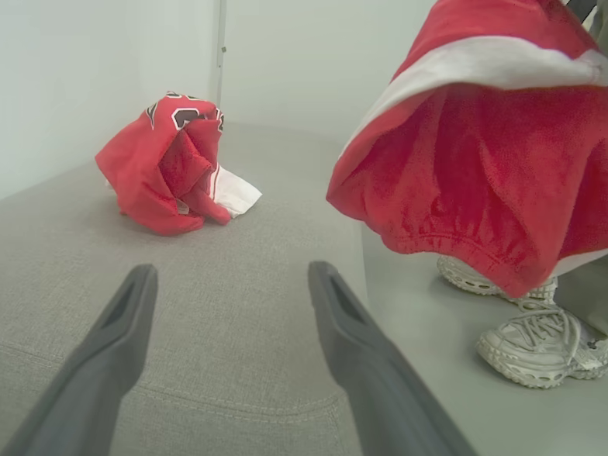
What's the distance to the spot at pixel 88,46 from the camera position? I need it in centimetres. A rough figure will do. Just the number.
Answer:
78
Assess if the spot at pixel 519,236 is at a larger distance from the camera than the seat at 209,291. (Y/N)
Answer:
N
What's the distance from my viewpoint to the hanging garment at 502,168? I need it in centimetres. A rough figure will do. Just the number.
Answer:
26
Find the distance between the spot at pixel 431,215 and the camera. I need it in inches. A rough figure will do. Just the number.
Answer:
11
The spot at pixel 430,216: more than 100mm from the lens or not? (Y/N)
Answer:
Y
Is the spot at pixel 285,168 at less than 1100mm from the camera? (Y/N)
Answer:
Y
